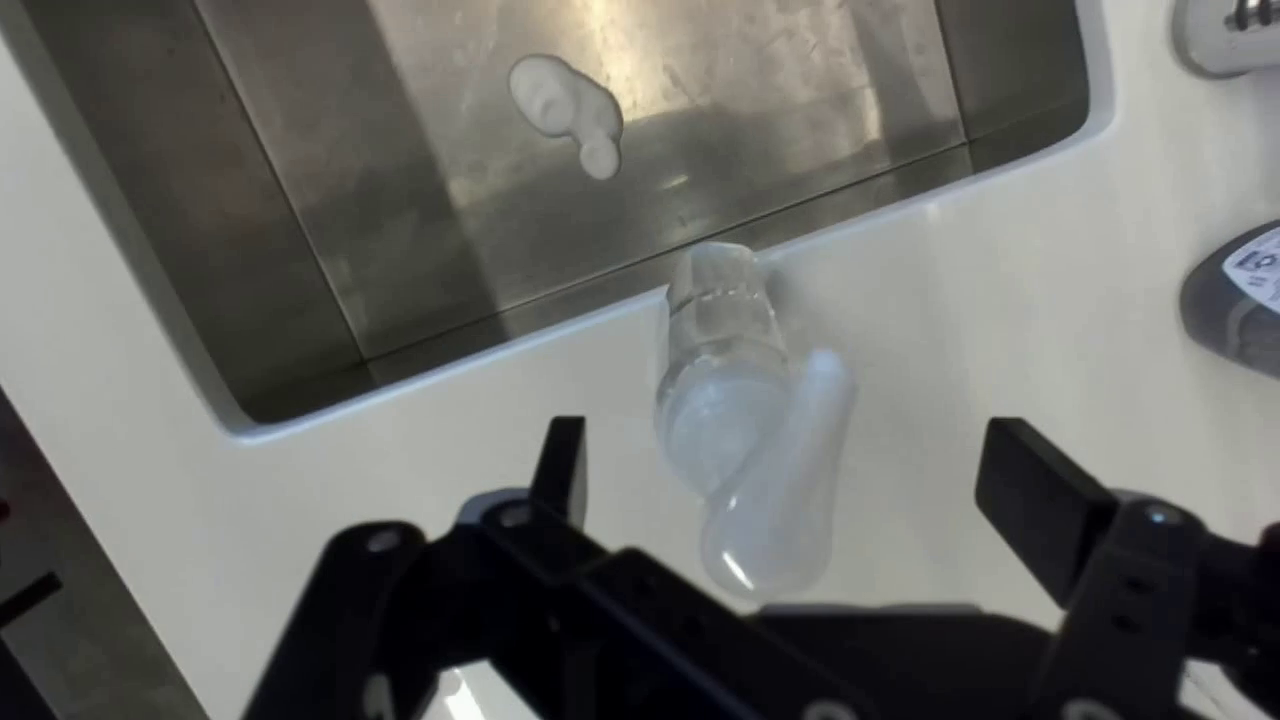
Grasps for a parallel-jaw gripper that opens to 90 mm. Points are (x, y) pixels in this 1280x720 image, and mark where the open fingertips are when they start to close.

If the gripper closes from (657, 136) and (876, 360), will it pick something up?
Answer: No

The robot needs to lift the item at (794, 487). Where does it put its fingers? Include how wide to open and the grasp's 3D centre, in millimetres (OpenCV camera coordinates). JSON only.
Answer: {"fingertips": [[710, 397], [864, 514]], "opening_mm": 49, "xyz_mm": [35, 23, 178]}

